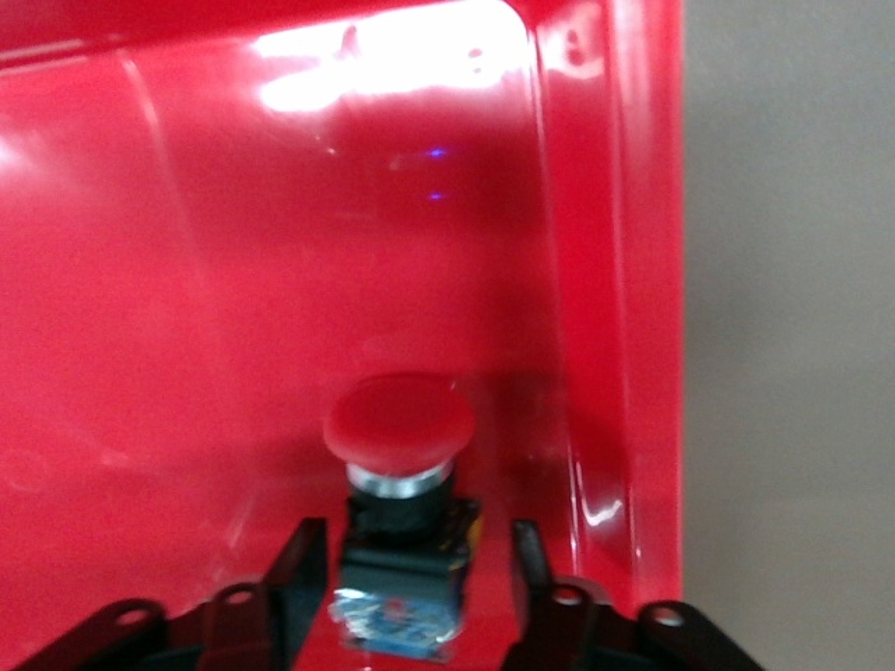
Next target the red button at pixel 397,427: what gripper-frame move gets the fingertips there (millimetres)?
4 to the left; 41 up; 15 back
